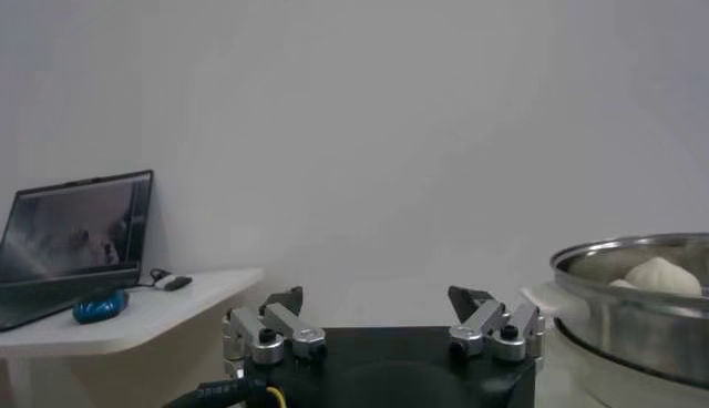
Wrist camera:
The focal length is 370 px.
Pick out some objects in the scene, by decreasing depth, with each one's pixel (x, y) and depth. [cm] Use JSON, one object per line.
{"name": "black laptop", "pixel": [63, 245], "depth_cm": 79.7}
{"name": "blue computer mouse", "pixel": [98, 308], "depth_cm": 48.2}
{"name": "white steamed bun", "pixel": [658, 274], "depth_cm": 45.2}
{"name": "metal steamer pot", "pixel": [658, 335], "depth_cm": 29.7}

